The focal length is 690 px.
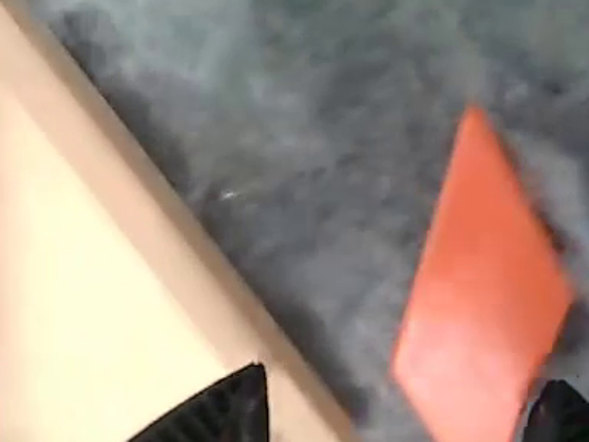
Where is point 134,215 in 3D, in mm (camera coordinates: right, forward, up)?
(-32, 138, 1)

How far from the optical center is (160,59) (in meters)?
0.13

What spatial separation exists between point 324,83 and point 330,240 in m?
0.03

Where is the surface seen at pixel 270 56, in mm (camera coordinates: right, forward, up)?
(-4, 125, 29)

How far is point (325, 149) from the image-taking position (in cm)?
12.7

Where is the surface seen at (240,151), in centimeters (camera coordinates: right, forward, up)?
(-1.0, 13.1, 1.3)

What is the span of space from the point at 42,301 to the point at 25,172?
2.8 centimetres

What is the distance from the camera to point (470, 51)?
11.7 cm

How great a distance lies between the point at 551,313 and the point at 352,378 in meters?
0.04

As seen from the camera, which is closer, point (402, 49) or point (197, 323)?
point (402, 49)

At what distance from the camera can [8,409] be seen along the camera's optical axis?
0.523 feet

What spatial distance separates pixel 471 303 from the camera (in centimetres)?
12.3

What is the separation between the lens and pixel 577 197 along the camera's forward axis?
0.385 feet

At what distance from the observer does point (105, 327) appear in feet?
0.48

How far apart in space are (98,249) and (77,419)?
0.04 metres

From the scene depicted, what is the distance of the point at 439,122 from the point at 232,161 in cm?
3.9

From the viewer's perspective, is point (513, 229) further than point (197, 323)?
No

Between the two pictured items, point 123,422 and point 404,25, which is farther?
point 123,422

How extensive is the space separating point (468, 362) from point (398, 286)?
19mm

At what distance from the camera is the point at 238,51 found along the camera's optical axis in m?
0.13

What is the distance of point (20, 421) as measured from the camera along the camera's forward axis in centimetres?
15.9
